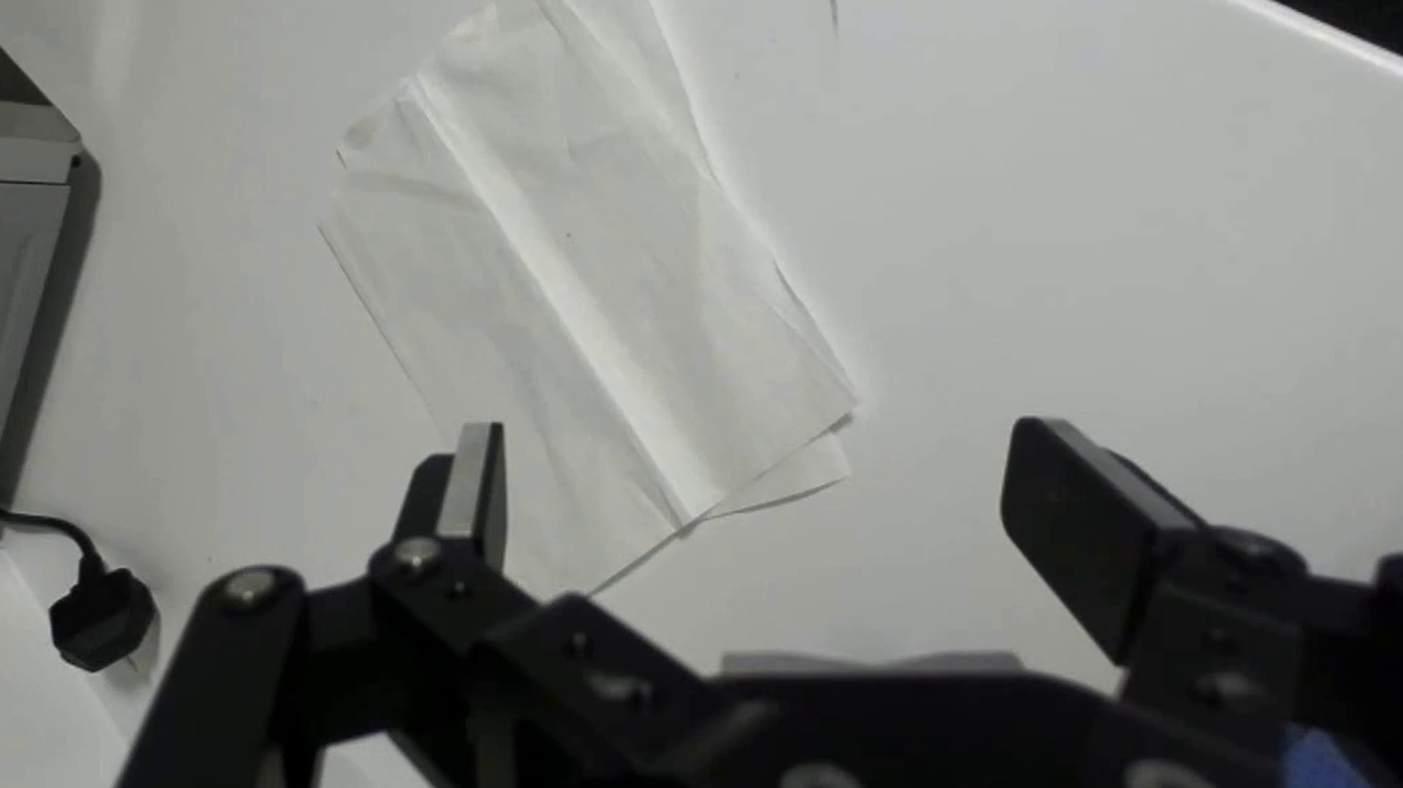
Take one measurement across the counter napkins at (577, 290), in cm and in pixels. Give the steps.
Physical size ~ 20.2 cm
Edges: (450, 32), (693, 524)
Size in the image = sqrt((693 - 450)**2 + (524 - 32)**2) = 549 px
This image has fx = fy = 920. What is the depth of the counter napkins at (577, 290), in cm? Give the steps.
Distance = focal length * physical size / size in the image = 920 * 20.2 / 549 = 33.9 cm
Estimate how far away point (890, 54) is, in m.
0.258
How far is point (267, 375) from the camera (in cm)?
42.9
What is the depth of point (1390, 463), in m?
0.204
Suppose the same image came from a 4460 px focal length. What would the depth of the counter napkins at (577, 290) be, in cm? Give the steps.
Distance = focal length * physical size / size in the image = 4460 * 20.2 / 549 = 164.1 cm
